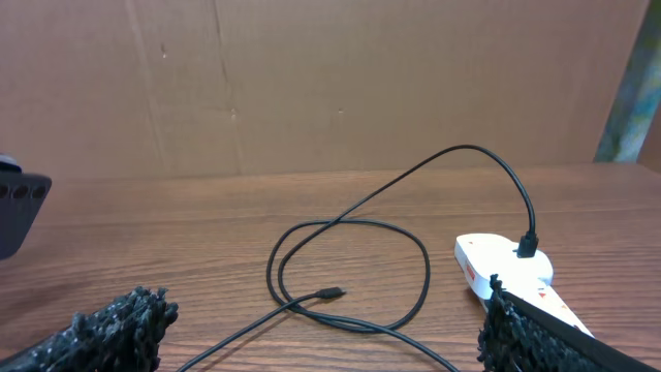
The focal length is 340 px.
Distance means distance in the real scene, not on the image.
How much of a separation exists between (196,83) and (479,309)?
54.1cm

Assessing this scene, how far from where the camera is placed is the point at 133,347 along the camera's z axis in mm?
81

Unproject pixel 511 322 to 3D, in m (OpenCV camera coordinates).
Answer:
(0.046, 0.034, 0.082)

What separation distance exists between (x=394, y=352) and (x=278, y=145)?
42.4cm

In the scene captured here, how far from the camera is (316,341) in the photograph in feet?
0.982

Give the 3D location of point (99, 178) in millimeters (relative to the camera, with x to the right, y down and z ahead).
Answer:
(-450, -13, 657)

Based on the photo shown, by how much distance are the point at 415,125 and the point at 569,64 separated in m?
0.262

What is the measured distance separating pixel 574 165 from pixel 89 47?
0.874 meters

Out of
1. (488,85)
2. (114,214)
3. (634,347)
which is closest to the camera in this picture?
(634,347)

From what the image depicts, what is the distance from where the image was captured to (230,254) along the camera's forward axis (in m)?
0.420

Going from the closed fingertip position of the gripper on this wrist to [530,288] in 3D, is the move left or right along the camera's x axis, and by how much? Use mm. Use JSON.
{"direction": "right", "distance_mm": 170}

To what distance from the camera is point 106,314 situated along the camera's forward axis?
73 millimetres

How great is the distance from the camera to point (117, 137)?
2.039ft

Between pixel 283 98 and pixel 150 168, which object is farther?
pixel 150 168

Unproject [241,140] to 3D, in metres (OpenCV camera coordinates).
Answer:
(-0.159, -0.082, 0.616)

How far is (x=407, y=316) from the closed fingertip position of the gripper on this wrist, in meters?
0.250

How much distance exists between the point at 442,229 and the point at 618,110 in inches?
16.34

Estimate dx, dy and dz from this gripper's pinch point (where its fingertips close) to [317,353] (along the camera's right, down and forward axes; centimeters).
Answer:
(-0.8, 11.1, 19.4)

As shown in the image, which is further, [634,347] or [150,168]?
[150,168]

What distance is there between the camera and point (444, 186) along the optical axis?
0.557m

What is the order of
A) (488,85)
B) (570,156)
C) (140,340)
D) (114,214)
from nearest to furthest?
(140,340)
(114,214)
(488,85)
(570,156)

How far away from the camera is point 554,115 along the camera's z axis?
0.579 m

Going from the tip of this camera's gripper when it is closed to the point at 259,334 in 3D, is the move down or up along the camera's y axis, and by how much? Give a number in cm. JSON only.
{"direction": "down", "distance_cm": 10.4}

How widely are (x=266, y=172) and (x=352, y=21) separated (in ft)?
0.994

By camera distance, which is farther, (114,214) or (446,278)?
(114,214)

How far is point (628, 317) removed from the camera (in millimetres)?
305

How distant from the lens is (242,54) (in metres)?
0.556
